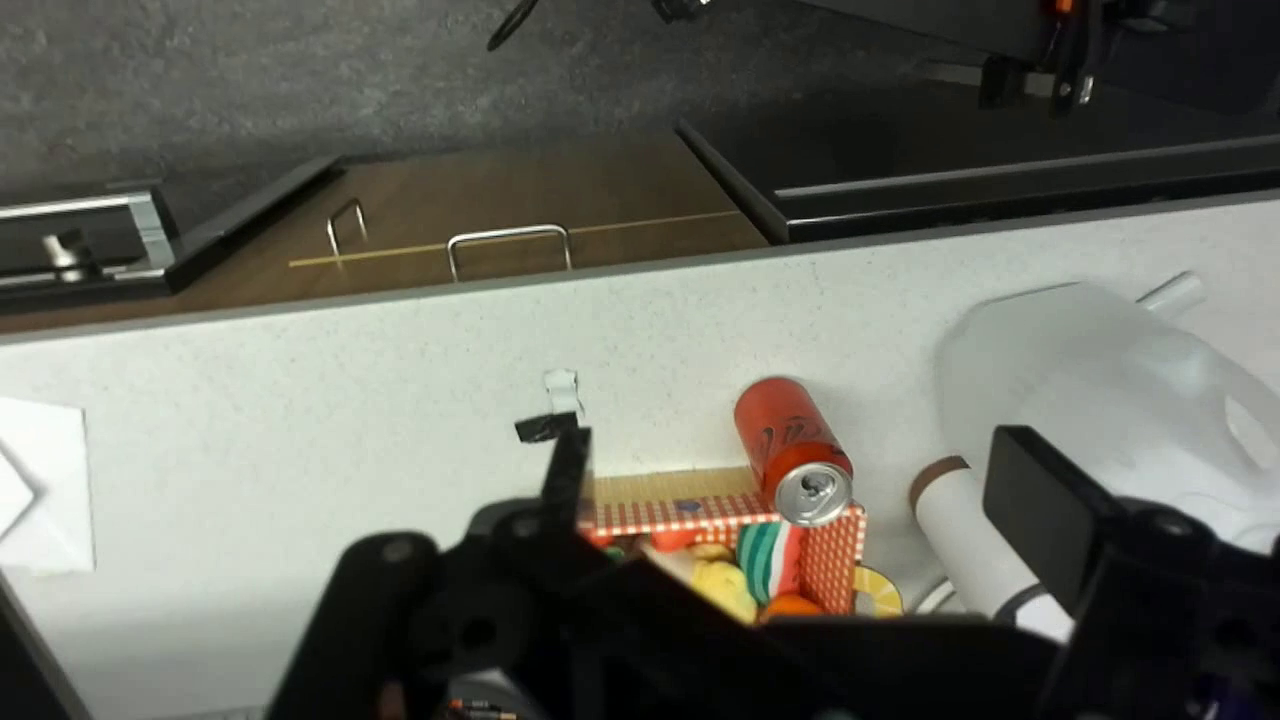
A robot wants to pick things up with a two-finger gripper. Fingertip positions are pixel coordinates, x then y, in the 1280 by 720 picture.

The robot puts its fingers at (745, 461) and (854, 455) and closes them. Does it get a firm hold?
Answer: Yes

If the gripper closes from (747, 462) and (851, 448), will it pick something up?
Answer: Yes

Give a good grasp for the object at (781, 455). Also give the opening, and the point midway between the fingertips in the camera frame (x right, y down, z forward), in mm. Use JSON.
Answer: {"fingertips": [[746, 488], [854, 441]], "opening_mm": 85, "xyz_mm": [113, 75, 534]}

